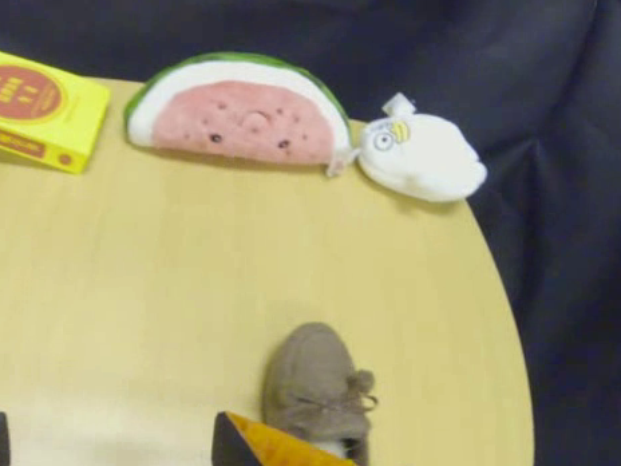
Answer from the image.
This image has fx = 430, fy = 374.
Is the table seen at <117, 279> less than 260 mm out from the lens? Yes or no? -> No.
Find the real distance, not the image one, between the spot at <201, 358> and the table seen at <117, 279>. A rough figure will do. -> About 121 mm, straight-line.
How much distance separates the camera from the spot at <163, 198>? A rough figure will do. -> Somewhere near 488 mm.
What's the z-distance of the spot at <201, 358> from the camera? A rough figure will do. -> Maybe 359 mm.
